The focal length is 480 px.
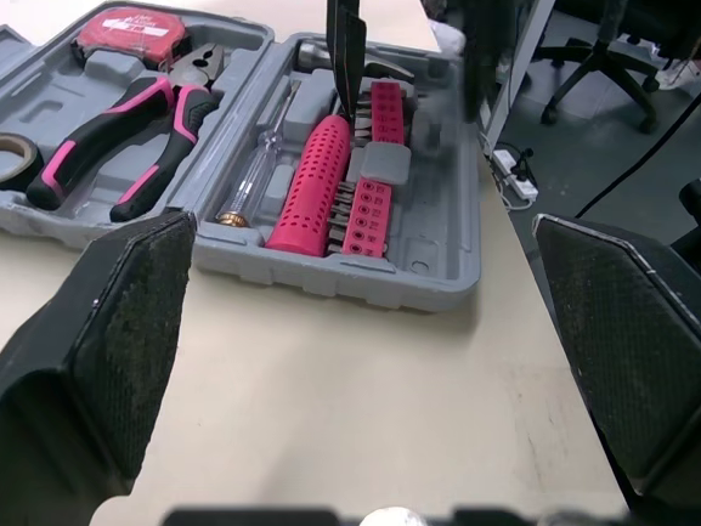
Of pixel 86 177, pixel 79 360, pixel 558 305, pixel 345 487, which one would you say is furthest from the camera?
pixel 86 177

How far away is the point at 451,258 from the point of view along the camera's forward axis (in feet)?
0.676

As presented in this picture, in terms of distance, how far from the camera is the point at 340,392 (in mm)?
176

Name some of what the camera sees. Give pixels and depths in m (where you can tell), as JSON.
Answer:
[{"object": "case", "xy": [430, 231], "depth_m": 0.226}, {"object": "loose black cable", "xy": [650, 152]}, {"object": "white power strip", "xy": [513, 163]}]

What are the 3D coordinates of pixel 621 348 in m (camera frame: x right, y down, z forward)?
(0.041, 0.013, 0.071)

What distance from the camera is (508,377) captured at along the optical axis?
0.187m

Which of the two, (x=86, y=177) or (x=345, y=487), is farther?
(x=86, y=177)

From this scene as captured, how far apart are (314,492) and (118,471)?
9.8cm

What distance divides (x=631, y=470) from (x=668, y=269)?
1.19 inches

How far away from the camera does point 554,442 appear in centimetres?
16.9

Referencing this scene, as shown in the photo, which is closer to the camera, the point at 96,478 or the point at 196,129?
the point at 96,478

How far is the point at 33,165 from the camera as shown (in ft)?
0.681

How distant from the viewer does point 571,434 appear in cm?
17.2

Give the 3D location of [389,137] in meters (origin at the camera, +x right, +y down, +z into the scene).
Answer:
(0.020, -0.065, 0.244)

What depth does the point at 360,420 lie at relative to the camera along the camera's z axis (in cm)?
16.9

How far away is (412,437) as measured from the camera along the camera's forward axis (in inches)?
6.56

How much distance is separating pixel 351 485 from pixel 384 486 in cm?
1.1

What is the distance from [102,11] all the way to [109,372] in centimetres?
34.2
